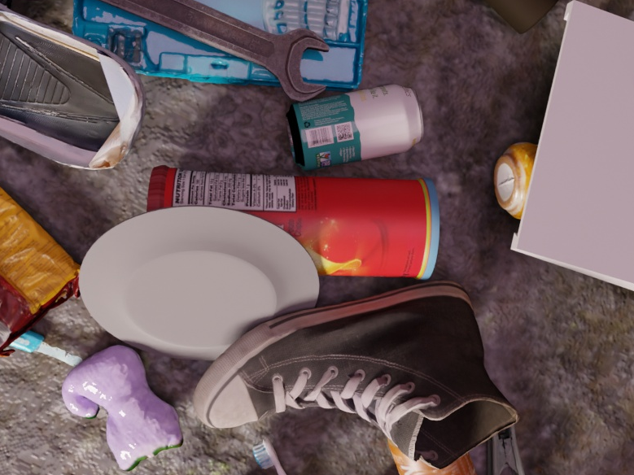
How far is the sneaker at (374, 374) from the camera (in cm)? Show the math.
Opposite edges: (195, 415), (484, 351)
True size parallel to the image plane ≈ 22.3 cm
Size in pixels = √((484 - 195)² + (415 - 351)²) = 296 px
Focal length ≈ 750 px
Depth = focal length · true size / size in pixels = 750 · 22.3 / 296 = 56.5 cm
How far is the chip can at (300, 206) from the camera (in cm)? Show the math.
Opposite edges: (146, 208), (440, 223)
True size parallel to the image plane ≈ 22.9 cm
Size in pixels = √((440 - 146)² + (223 - 208)²) = 294 px
Depth = focal length · true size / size in pixels = 750 · 22.9 / 294 = 58.4 cm
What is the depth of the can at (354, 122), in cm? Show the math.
Opposite edges: (289, 138), (421, 111)
True size parallel to the image plane ≈ 10.6 cm
Size in pixels = √((421 - 289)² + (138 - 111)²) = 135 px
Depth = focal length · true size / size in pixels = 750 · 10.6 / 135 = 58.9 cm
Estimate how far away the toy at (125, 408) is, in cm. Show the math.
Opposite edges: (87, 358), (152, 455)
True size parallel to the image plane ≈ 9.6 cm
Size in pixels = √((152 - 87)² + (455 - 358)²) = 117 px
Depth = focal length · true size / size in pixels = 750 · 9.6 / 117 = 61.5 cm
